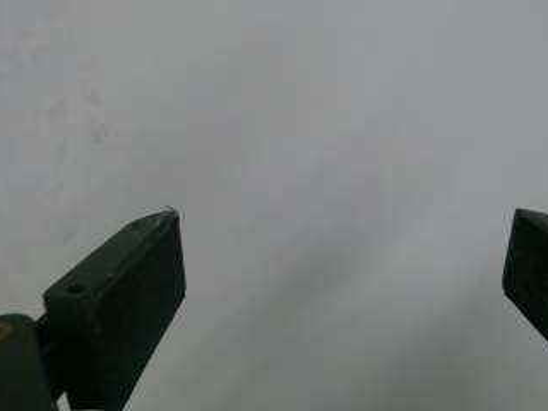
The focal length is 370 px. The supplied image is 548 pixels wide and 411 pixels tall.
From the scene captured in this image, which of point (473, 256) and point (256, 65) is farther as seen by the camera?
point (256, 65)

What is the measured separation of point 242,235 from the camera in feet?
0.561

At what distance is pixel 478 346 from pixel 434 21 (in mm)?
159

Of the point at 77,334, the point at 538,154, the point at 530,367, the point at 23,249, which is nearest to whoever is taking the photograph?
the point at 77,334

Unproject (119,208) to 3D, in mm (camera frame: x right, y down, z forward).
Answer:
(-75, 1, 187)

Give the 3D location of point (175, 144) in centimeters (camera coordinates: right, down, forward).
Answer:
(-4.9, -3.1, 19.2)

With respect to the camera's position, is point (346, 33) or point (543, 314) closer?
point (543, 314)

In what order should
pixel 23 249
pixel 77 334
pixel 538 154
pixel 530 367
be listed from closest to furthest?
1. pixel 77 334
2. pixel 530 367
3. pixel 538 154
4. pixel 23 249

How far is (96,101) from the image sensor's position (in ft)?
0.683

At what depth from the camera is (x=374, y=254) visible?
157 mm

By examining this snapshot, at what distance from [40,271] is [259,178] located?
0.370 feet

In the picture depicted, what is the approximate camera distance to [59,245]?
0.187 metres

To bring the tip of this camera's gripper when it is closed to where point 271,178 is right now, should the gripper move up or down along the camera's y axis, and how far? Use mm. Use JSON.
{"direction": "up", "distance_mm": 20}

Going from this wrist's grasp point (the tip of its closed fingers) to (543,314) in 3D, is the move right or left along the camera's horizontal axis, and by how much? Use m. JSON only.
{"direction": "right", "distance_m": 0.044}

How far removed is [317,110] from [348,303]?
0.307ft

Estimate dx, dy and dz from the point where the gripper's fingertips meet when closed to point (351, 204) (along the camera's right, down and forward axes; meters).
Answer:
(0.017, -0.008, 0.053)

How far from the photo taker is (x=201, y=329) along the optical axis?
162mm

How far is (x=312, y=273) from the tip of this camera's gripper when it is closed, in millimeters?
52

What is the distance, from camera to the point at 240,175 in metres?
0.180

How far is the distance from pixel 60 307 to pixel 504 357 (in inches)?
5.91

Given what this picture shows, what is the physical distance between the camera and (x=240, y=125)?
0.188m

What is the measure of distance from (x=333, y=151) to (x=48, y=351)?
13.8 cm

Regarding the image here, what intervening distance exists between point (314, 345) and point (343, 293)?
0.024m

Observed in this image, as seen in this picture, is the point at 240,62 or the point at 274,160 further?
the point at 240,62

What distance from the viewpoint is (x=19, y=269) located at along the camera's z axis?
187 mm

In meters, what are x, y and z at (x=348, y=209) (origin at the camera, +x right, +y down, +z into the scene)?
(0.034, 0.002, 0.165)

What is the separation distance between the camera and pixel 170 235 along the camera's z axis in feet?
0.295
